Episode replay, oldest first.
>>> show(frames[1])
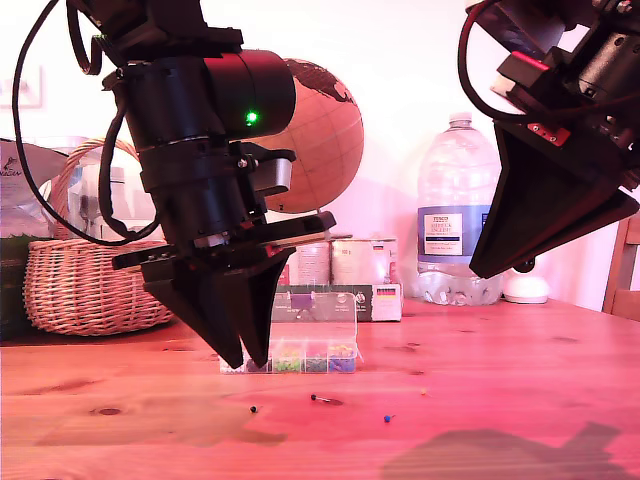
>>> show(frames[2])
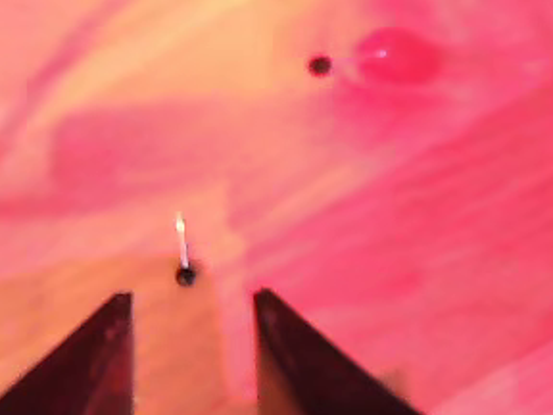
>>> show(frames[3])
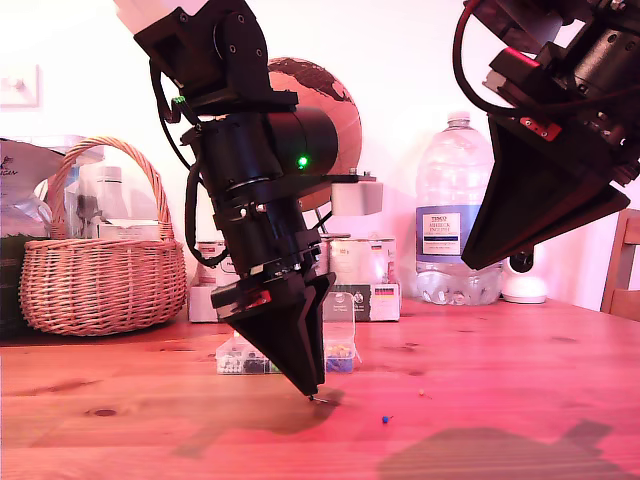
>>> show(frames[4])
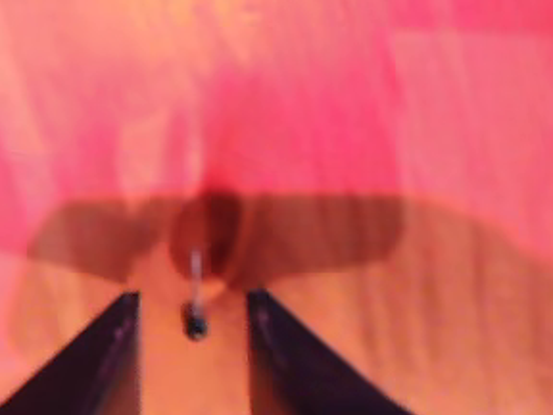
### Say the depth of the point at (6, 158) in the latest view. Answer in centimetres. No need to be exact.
14

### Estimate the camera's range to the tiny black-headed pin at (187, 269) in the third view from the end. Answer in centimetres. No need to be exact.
16

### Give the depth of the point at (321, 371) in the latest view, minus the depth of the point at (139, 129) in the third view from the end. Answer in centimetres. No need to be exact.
-5

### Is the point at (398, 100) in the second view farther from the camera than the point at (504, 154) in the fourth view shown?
Yep

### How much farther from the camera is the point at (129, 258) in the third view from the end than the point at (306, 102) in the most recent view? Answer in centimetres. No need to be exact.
2

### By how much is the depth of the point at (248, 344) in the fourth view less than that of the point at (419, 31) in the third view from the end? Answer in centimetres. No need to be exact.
3

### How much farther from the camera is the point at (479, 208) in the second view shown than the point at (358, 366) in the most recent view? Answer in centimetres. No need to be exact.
3

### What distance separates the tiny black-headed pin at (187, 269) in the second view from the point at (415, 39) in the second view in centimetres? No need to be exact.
6

